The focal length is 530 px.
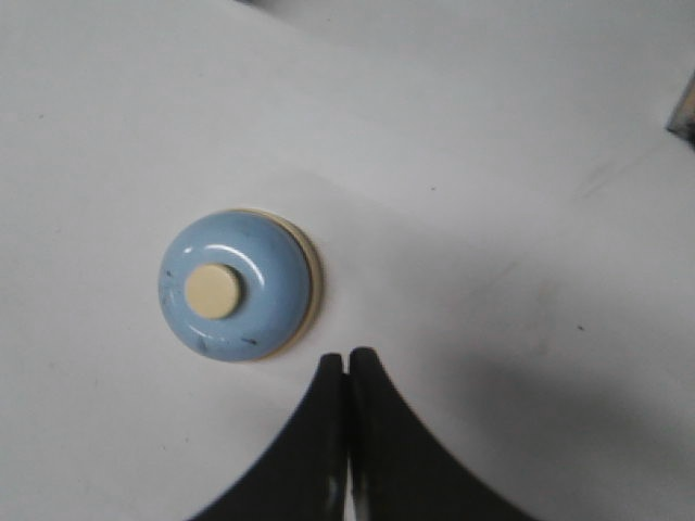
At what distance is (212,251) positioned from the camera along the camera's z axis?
0.645ft

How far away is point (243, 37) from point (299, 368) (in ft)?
0.48

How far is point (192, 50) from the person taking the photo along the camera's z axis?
9.40 inches

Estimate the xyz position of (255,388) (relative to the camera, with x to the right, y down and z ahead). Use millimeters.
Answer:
(-38, 60, 231)

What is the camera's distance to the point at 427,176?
0.23m

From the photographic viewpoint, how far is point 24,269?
24.1 cm

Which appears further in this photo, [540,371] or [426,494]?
[540,371]

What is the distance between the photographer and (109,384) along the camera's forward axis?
23.6 cm

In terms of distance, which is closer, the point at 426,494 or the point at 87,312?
the point at 426,494

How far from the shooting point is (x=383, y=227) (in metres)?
0.23

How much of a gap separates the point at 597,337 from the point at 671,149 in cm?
8.2

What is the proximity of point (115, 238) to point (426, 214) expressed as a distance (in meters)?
0.14

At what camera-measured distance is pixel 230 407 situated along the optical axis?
232 millimetres

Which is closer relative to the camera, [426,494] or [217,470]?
[426,494]

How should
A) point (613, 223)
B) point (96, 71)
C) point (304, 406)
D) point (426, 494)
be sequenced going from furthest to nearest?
point (96, 71)
point (613, 223)
point (304, 406)
point (426, 494)

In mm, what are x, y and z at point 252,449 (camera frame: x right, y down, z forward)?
(-39, 86, 230)

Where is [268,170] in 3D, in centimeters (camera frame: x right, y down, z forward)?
(-3.3, -3.4, 23.4)

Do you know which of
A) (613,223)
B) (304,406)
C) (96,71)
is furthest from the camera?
(96,71)

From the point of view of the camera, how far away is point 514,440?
22.1cm

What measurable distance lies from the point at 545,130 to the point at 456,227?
0.05 m

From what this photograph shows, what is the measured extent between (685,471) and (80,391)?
0.25 metres

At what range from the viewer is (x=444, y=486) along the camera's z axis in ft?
0.22

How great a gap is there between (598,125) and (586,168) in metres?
0.02
